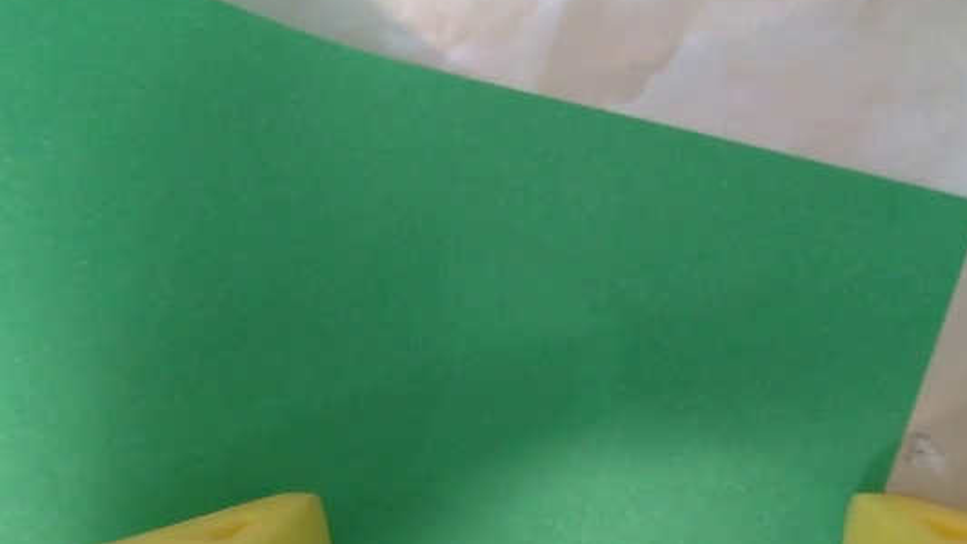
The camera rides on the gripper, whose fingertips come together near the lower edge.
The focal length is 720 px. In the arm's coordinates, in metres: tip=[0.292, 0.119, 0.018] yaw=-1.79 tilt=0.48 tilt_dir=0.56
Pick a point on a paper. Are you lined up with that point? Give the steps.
Paper: at (491, 395)
Going straight down, the gripper lands at: (596, 514)
Error right in the picture ≈ -0.015 m
Error up in the picture ≈ 0.015 m
Picture right, in the arm's axes = (cos(yaw), sin(yaw)) = (cos(-1.79), sin(-1.79)) = (-0.217, -0.976)
Picture up, in the arm's axes = (-sin(yaw), cos(yaw)) = (0.976, -0.217)
Move = error right · picture right + error up · picture up = -0.015 · (-0.217, -0.976) + 0.015 · (0.976, -0.217) = (0.018, 0.011) m
Target = tip + move = (0.292, 0.119) + (0.018, 0.011) = (0.310, 0.130) m
Length of the move = √(0.018² + 0.011²) = 0.021 m
Lined up (within 0.02 m)? 0.021 ≥ 0.02, so no
